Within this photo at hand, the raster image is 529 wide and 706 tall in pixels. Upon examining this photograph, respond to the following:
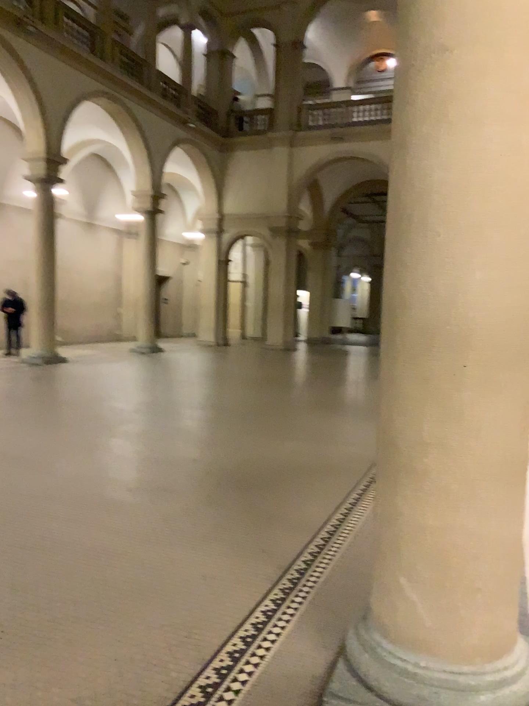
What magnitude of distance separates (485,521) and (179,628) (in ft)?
4.80

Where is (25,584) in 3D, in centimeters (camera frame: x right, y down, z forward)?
(-121, 122, 299)

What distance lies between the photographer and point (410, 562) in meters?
2.03

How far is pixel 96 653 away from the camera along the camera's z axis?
7.95 feet

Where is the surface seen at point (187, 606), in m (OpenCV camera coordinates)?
(-0.36, 1.25, 2.82)

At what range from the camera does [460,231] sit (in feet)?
6.28

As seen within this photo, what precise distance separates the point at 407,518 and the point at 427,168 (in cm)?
119

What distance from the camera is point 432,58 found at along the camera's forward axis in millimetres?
1935

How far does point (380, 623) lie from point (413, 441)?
71 centimetres

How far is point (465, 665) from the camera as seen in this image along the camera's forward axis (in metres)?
2.00

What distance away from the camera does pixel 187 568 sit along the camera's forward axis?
323cm

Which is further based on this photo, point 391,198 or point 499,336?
point 391,198

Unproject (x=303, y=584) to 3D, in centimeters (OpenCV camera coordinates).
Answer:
(21, 125, 307)

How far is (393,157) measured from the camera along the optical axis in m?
2.10

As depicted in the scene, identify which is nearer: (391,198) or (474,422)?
(474,422)

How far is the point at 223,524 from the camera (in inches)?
153

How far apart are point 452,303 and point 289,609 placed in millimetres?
1730

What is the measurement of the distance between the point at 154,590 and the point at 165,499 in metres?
1.36

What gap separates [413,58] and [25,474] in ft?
13.7

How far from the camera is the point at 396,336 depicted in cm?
204
